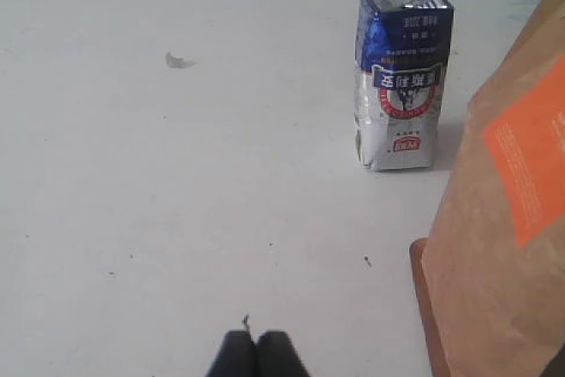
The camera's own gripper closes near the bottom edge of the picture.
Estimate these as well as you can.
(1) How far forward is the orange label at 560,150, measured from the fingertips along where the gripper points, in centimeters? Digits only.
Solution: 8.2
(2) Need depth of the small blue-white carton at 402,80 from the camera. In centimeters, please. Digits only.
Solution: 33.1
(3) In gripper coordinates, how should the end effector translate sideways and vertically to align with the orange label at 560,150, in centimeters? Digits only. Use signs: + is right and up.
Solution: (9.8, 2.6)
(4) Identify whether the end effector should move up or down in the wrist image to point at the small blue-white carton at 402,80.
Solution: up
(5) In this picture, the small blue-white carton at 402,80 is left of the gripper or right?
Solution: right
